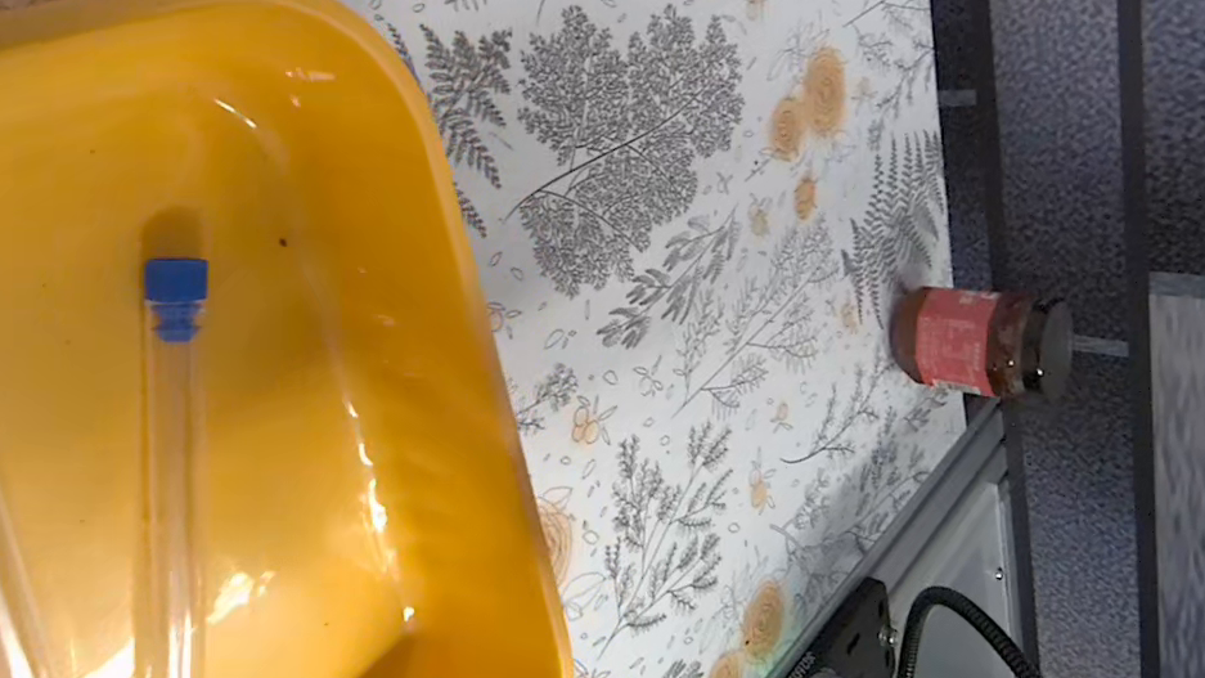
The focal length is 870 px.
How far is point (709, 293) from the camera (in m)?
0.409
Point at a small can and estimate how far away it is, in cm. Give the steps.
Pixel: (983, 340)
Edges: (976, 393), (983, 291)
Span in pixels = √((983 - 976)² + (393 - 291)²) = 102 px
Actual span ≈ 5.5 cm
Depth = focal length × actual span / span in pixels = 870 × 5.5 / 102 = 46.9 cm
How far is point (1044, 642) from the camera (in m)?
0.709
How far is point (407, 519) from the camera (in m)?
0.289
